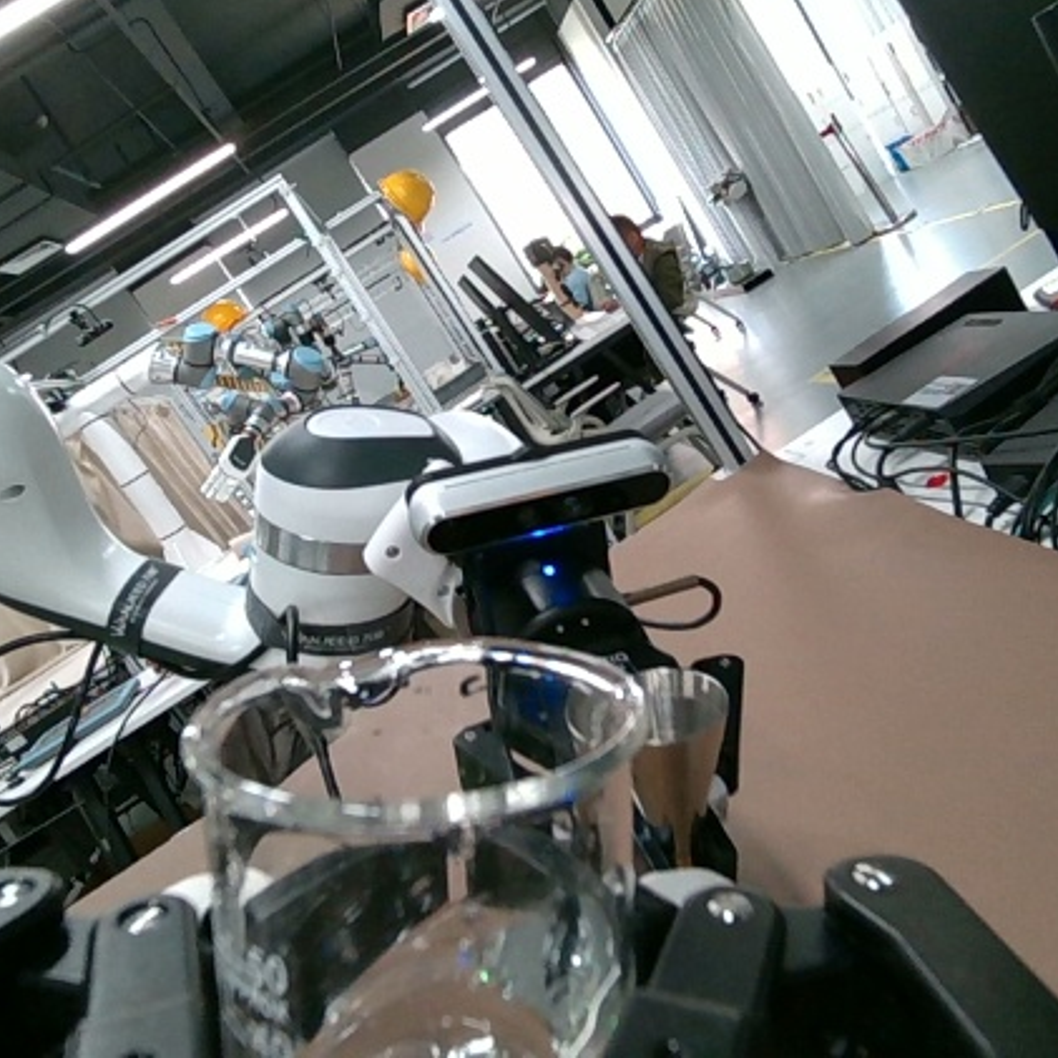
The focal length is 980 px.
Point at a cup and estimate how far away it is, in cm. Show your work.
Pixel: (408, 913)
Opposite edges: (212, 850), (632, 850)
Size in the image = 632 − 212 = 420 px
Physical size ≈ 4.6 cm
Distance from the camera = focal length × physical size / size in the image = 980 × 4.6 / 420 = 10.7 cm
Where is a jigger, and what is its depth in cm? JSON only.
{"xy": [687, 704], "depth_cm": 36.8}
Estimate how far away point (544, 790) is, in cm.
10.2
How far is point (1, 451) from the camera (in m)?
0.50
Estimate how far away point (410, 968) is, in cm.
9.8
